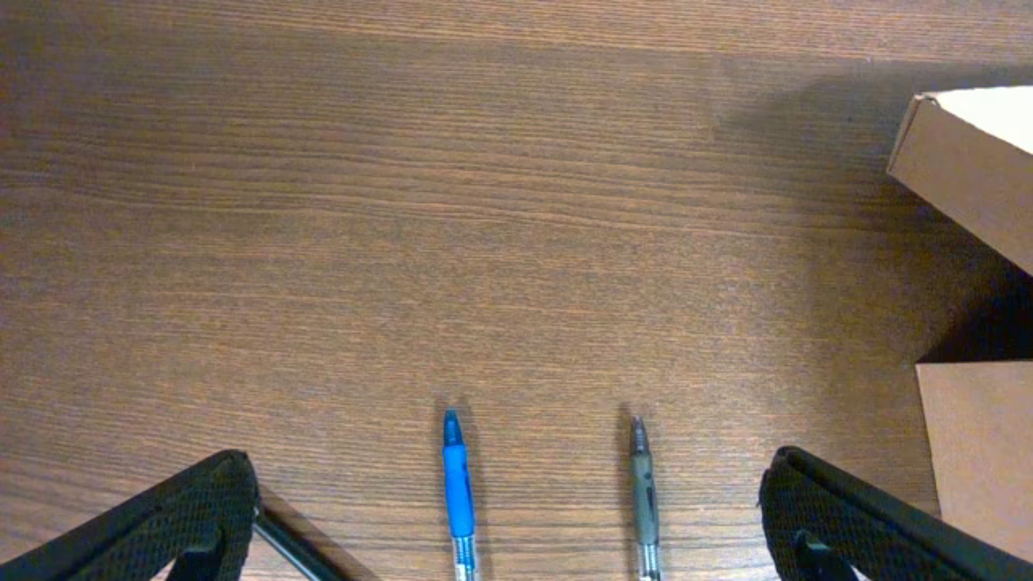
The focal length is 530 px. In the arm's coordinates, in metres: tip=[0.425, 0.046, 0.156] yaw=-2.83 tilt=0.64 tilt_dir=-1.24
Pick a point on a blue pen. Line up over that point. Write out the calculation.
Blue pen: pixel (454, 452)
Going straight down, the gripper lands at: (521, 421)
Error right in the image ≈ -0.031 m
Error up in the image ≈ -0.014 m
Image right, in the arm's axes = (cos(yaw), sin(yaw)) = (cos(-2.83), sin(-2.83)) = (-0.952, -0.307)
Image up, in the arm's axes = (-sin(yaw), cos(yaw)) = (0.307, -0.952)
Move = error right × image right + error up × image up = -0.031 × (-0.952, -0.307) + (-0.014) × (0.307, -0.952) = (0.025, 0.023) m
Target = tip + move = (0.425, 0.046) + (0.025, 0.023) = (0.450, 0.069) m
Length of the move = √(0.025² + 0.023²) = 0.034 m
Already lined up (within 0.02 m)? 0.034 ≥ 0.02, so no
